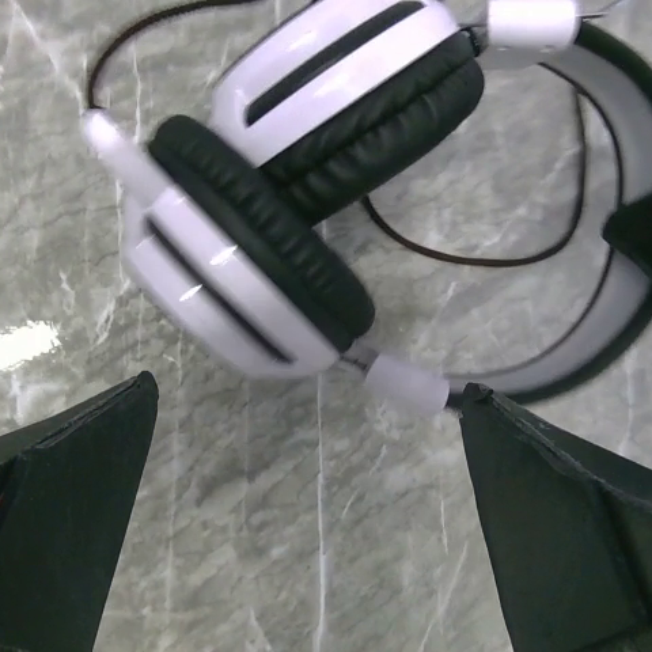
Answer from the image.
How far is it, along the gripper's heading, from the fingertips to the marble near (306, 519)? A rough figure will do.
Around 2 cm forward.

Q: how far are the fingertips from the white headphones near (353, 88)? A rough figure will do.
9 cm, roughly.

